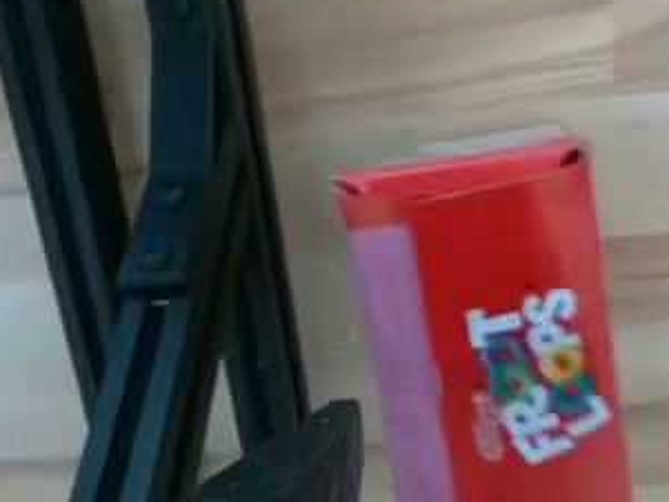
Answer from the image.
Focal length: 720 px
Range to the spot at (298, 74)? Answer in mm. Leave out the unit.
237
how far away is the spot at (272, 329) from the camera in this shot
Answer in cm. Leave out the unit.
24.2
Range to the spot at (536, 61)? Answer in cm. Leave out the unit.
21.6
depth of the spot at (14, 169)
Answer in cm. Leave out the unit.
27.3
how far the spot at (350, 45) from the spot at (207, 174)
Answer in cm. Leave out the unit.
6.3
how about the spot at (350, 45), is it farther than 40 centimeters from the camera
no
